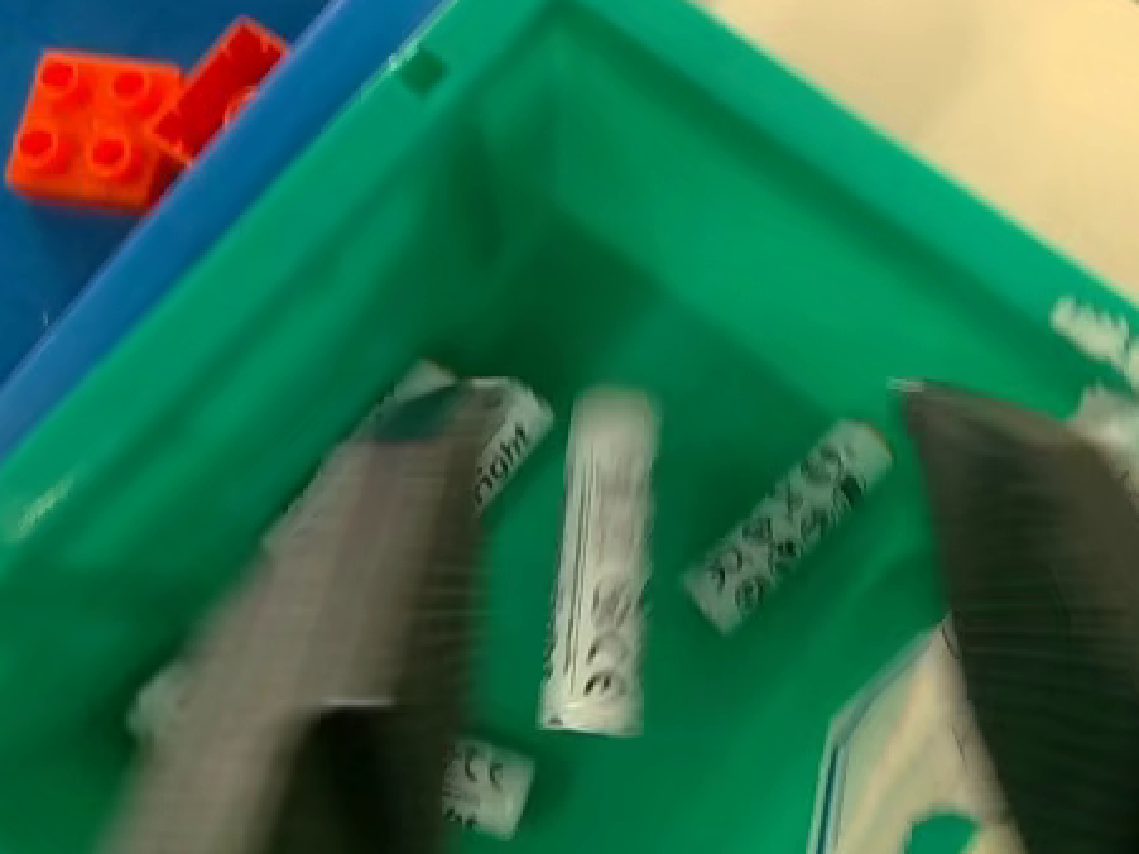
Q: Tell me how wide the batteries at pixel (602, 562) is. Use cm. Use a full sentence.
A: The span of the batteries at pixel (602, 562) from edge to edge is 1.6 centimeters.
Q: In this picture, how far from the camera is the batteries at pixel (602, 562) (cm)? Use a full sentence.
A: The batteries at pixel (602, 562) has a depth from the camera of 16.8 centimeters.
